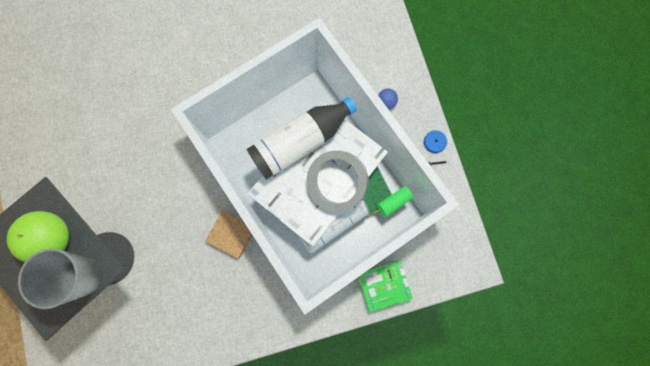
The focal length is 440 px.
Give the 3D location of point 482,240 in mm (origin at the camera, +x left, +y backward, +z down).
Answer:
(-310, -868, 114)

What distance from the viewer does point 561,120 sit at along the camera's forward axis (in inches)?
75.37

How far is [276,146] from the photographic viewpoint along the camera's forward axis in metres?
0.72

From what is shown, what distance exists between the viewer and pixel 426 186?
754 millimetres

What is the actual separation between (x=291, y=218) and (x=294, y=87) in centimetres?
30.3

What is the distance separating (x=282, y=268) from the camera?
68.8 centimetres

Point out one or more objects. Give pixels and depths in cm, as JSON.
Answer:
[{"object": "gear", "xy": [435, 141], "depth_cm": 90.3}, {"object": "bottle", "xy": [299, 136], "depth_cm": 73.1}, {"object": "book", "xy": [331, 183], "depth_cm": 78.2}]

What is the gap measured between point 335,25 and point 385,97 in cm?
21.1

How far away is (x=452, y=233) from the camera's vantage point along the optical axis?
87.0 cm

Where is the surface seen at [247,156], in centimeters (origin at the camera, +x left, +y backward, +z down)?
(15.7, -89.3, -5.4)

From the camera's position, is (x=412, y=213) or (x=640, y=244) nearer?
(x=412, y=213)

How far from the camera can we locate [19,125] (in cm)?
90.4

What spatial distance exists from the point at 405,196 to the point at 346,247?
0.16m

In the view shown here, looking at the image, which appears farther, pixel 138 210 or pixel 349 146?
pixel 138 210

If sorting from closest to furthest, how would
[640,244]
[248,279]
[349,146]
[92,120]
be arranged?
[349,146] → [248,279] → [92,120] → [640,244]

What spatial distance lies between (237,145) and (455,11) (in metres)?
1.53

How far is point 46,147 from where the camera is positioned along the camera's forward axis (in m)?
0.90

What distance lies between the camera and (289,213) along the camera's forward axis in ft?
2.53
